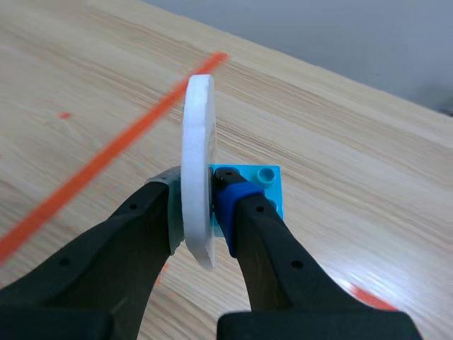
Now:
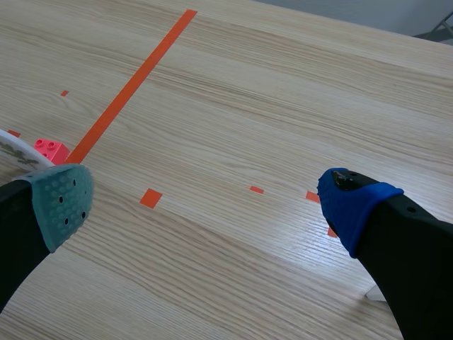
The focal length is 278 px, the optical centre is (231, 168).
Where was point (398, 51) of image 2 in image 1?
[441, 130]
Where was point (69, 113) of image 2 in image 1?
[65, 141]
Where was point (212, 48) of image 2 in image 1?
[242, 95]
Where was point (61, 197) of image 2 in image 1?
on the gripper
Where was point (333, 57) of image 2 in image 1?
[373, 126]
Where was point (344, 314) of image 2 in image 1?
out of view
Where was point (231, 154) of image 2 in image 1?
hidden
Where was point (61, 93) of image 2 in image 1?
[62, 116]
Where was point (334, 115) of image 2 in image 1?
[377, 192]
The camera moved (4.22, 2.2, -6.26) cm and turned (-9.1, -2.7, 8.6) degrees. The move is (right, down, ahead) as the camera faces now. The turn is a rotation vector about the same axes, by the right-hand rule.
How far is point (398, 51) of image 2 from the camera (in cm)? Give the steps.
Same point in image 1: (441, 130)
Lens distortion: small
Without the rotation = (441, 130) rotated by (9.1, 2.7, -8.6) degrees = (460, 46)
Disparity in x = 460 - 398 = 62 px
Pixels from centre = 460 - 231 = 229 px
Depth = (focal length * move right - pixels from centre * move ahead) / disparity = (278 * 4.22 - 229 * (-6.26)) / 62 = (1173.16 - (-1433.54)) / 62 = 2606.7 / 62 = 42.0 cm
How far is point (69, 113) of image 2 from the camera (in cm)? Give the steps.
Same point in image 1: (65, 141)
Lens distortion: small
Without the rotation = (65, 141) rotated by (9.1, 2.7, -8.6) degrees = (74, 121)
Disparity in y = 121 - 113 = 8 px, too small to triangulate
Depth by eye ≈ 37.0 cm
